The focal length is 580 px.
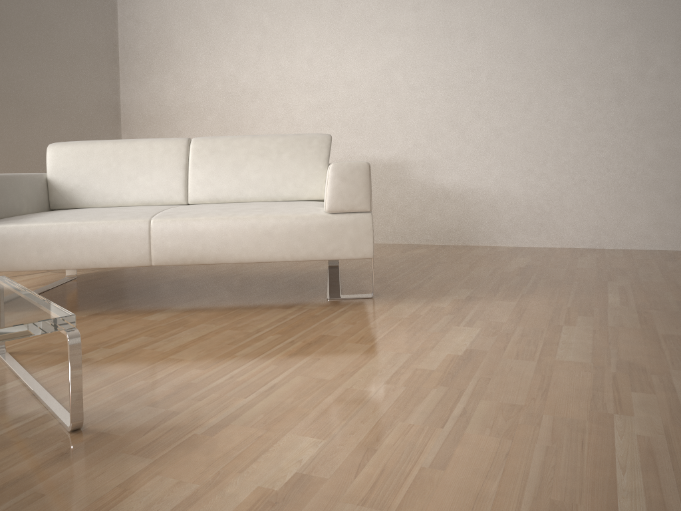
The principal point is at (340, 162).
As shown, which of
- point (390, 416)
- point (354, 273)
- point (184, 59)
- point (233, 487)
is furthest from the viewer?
point (184, 59)

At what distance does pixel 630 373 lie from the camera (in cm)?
150

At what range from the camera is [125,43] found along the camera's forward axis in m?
5.15

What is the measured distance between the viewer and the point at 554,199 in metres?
3.70

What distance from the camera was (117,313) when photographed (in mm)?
2349

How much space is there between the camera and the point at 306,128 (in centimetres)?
442

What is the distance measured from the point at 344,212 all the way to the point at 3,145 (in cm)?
304

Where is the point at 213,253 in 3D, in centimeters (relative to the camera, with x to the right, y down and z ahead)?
(-50, 36, 231)

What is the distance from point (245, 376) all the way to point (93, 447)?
0.46 metres

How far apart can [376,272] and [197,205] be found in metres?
1.00

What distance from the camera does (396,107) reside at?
4.13m

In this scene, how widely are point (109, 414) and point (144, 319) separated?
90cm

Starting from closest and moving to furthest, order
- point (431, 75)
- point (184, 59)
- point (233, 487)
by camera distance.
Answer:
point (233, 487) → point (431, 75) → point (184, 59)

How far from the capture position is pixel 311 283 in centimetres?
281

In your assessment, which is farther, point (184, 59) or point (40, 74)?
point (184, 59)

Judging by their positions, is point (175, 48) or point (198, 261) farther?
point (175, 48)

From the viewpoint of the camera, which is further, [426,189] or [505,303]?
[426,189]

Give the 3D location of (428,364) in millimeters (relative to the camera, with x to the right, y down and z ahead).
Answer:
(246, 563, 1623)

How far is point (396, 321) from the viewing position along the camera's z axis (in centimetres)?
208

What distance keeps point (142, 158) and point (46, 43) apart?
2205mm

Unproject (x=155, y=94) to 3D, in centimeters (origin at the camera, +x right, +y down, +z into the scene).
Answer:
(-159, -59, 502)

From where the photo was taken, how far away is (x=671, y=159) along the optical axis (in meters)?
3.43

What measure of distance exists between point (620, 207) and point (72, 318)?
127 inches
